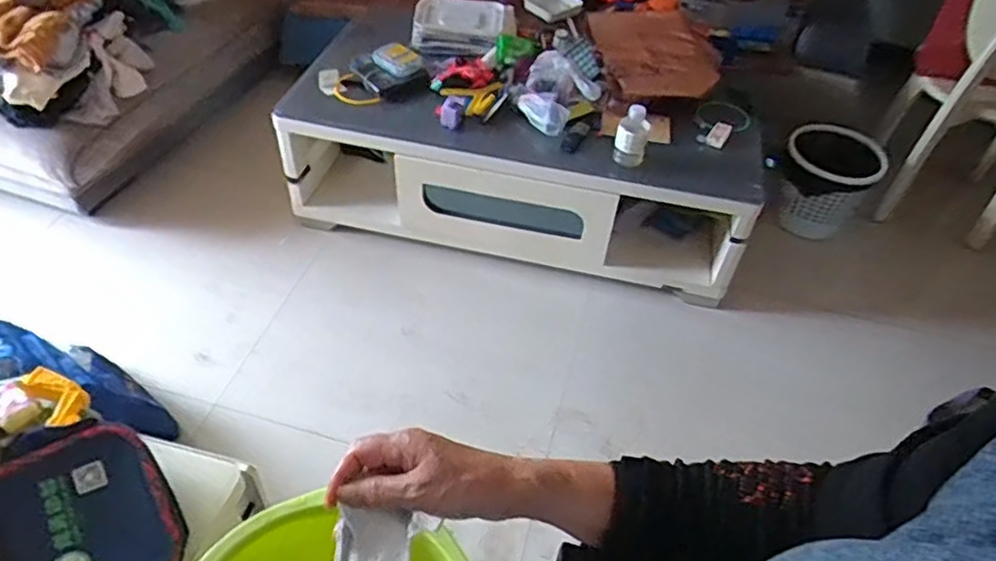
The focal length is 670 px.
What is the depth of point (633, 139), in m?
1.595
